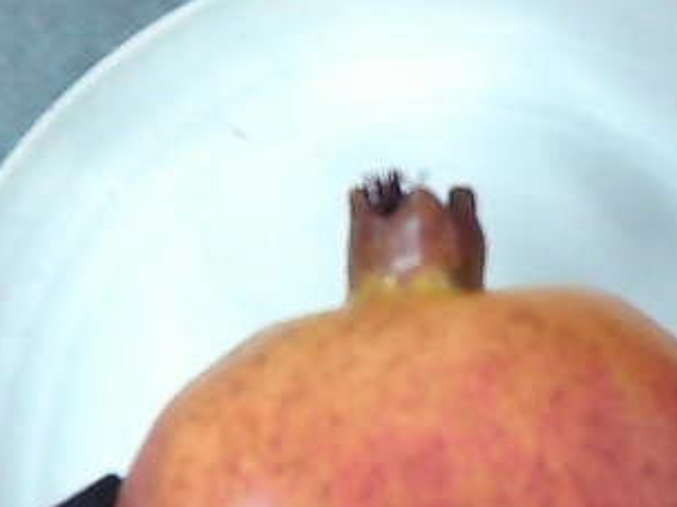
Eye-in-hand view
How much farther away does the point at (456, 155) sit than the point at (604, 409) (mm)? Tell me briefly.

About 120 millimeters.

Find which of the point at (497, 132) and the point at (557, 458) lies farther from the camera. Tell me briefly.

That would be the point at (497, 132).

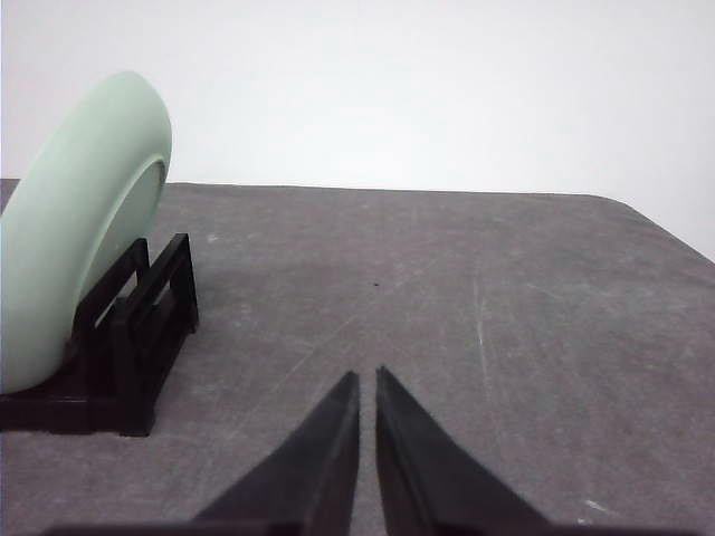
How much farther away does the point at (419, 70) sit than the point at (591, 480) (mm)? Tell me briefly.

About 401 millimeters.

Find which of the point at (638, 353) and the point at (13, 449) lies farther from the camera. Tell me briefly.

That would be the point at (638, 353).

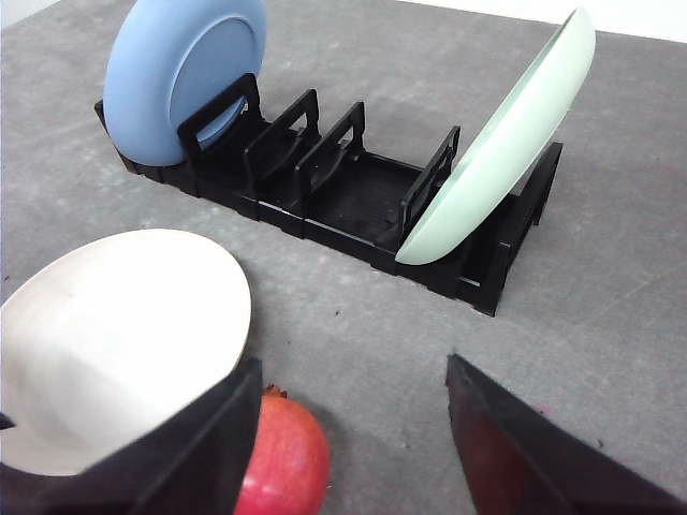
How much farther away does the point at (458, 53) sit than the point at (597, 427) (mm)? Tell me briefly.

About 315 millimeters.

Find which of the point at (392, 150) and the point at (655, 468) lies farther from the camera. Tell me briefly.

That would be the point at (392, 150).

